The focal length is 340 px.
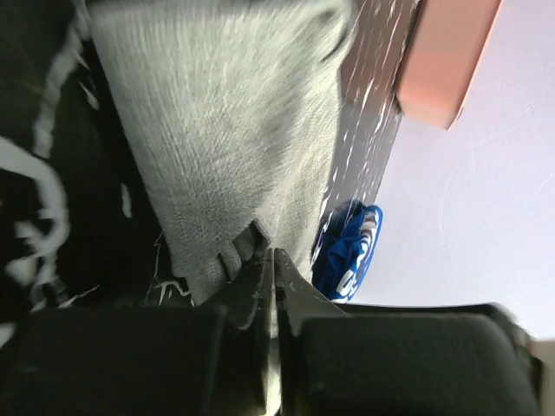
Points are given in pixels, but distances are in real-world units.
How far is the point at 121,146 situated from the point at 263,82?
52 millimetres

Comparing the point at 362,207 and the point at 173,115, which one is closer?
the point at 173,115

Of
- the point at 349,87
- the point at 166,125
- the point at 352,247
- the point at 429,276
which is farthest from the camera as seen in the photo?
the point at 429,276

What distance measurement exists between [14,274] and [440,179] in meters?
0.715

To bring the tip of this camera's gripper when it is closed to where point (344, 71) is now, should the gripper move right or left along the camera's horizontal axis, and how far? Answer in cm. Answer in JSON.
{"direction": "right", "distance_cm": 4.5}

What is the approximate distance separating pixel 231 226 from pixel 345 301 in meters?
0.297

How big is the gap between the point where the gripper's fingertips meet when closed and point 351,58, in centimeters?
15.1

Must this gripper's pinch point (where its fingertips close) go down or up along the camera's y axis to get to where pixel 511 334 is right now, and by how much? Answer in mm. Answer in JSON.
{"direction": "down", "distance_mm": 33}

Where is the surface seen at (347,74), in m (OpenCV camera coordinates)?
(0.046, -0.092, 0.228)

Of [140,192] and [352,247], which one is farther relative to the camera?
[352,247]

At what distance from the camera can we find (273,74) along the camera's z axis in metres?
0.115

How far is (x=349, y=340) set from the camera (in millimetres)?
33

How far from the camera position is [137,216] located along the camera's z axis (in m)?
0.093

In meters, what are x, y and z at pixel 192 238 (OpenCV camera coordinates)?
(-0.028, 0.009, 0.108)

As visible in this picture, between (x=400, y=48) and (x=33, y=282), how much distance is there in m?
0.407

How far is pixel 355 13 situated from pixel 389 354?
0.708ft

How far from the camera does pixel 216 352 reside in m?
0.033

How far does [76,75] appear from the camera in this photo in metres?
0.065

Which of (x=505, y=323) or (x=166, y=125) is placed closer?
(x=166, y=125)

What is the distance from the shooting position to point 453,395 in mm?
30

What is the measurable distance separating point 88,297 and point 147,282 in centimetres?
2.2

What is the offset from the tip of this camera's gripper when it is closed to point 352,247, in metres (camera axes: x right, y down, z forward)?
(0.082, 0.020, 0.218)

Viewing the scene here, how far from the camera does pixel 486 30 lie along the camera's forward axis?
0.384 metres

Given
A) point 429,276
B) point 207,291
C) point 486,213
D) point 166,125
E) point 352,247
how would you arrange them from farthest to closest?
point 429,276 > point 486,213 > point 352,247 > point 207,291 > point 166,125

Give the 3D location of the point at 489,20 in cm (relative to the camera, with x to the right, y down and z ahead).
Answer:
(24.1, -21.9, 38.3)

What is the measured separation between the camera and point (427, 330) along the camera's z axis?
1.31 inches

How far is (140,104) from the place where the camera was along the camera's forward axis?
7.7 centimetres
